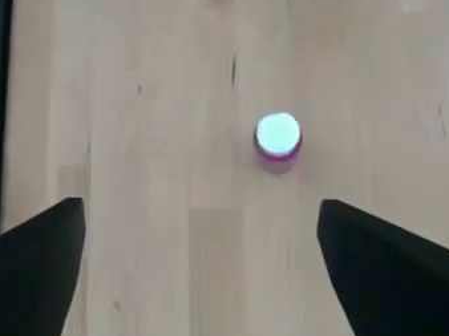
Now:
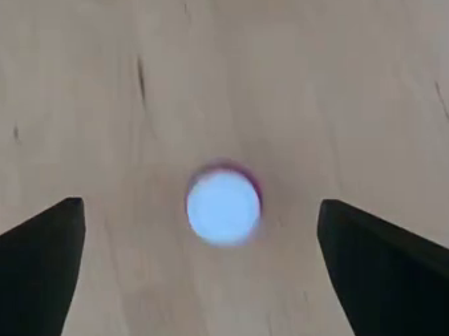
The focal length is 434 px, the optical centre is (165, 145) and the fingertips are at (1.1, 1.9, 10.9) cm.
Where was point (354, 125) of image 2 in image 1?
[375, 126]
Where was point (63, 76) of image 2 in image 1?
[179, 58]
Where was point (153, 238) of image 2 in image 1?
[219, 173]
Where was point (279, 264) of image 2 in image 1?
[304, 210]
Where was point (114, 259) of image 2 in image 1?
[189, 183]
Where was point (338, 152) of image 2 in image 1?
[360, 141]
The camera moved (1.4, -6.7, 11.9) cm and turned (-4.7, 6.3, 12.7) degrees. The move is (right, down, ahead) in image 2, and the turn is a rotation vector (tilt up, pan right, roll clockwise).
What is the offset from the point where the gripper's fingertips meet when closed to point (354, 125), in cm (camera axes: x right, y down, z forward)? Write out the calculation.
Same point in image 1: (375, 126)
Lens distortion: small
Corrected for the turn = (375, 126) rotated by (4.7, -6.3, -12.7) degrees = (308, 53)
Disparity in y = 53 - 125 = -72 px
Pixels from centre = 53 - 145 = -92 px
Depth = (focal length * move down - pixels from centre * move ahead) / disparity = (434 * (-6.7) - (-92) * 11.9) / (-72) = (-2907.8 - (-1094.8)) / (-72) = -1813 / (-72) = 25.2 cm
Right of the camera = (x - centre x) * depth / focal length = (354 - 165) * 25.2 / 434 = 11.0 cm
Down from the camera = (y - centre y) * depth / focal length = (125 - 145) * 25.2 / 434 = -1.2 cm
Offset = (right, down, depth) - fingertips = (11.0, -1.2, 25.2) - (1.1, 1.9, 10.9) = (9.9, -3.1, 14.3) cm
If I closed now, would that point be between the fingertips? no
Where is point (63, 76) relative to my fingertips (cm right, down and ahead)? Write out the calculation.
Same point in image 1: (179, 58)
Lens distortion: small
Corrected for the turn = (179, 58) rotated by (4.7, -6.3, -12.7) degrees = (107, 24)
Disparity in y = 24 - 76 = -52 px
Pixels from centre = 24 - 145 = -121 px
Depth = (focal length * move down - pixels from centre * move ahead) / disparity = (434 * (-6.7) - (-121) * 11.9) / (-52) = (-2907.8 - (-1439.9)) / (-52) = -1467.9 / (-52) = 28.2 cm
Right of the camera = (x - centre x) * depth / focal length = (63 - 165) * 28.2 / 434 = -6.6 cm
Down from the camera = (y - centre y) * depth / focal length = (76 - 145) * 28.2 / 434 = -4.5 cm
Offset = (right, down, depth) - fingertips = (-6.6, -4.5, 28.2) - (1.1, 1.9, 10.9) = (-7.7, -6.4, 17.3) cm
If I closed now, would that point be between the fingertips? no
